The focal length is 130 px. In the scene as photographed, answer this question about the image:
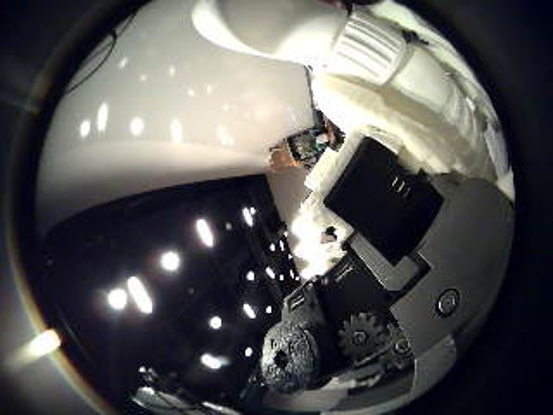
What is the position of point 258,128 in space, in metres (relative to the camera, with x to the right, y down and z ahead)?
(-0.212, -0.980, 1.531)

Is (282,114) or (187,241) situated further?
(187,241)

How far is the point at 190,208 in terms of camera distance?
327.7 cm

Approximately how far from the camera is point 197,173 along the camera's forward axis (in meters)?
2.729

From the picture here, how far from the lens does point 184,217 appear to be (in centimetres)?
304.7

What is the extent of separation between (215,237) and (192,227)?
764mm

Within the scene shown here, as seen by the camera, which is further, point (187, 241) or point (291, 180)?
point (291, 180)

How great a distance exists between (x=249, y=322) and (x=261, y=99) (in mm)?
5584

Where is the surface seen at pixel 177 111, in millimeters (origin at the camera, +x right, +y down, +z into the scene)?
(-712, -683, 671)

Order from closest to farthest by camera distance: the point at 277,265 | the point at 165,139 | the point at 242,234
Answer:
the point at 165,139 < the point at 242,234 < the point at 277,265

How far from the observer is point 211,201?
3929 mm

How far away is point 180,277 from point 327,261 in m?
6.154

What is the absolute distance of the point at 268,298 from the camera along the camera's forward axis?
4.650 metres

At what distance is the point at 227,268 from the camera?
365.0 cm

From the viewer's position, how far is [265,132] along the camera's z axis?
67.36 inches

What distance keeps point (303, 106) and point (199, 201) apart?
3576 mm

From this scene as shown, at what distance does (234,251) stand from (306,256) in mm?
4135

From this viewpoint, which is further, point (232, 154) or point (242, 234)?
point (242, 234)

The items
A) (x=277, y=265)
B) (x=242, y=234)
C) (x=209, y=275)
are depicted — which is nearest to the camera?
(x=209, y=275)

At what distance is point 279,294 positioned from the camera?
500.9cm

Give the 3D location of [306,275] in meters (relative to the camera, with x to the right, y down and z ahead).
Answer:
(1.821, 4.042, 6.829)

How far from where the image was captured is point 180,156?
1.617m

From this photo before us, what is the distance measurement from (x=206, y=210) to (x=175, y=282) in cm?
220.6
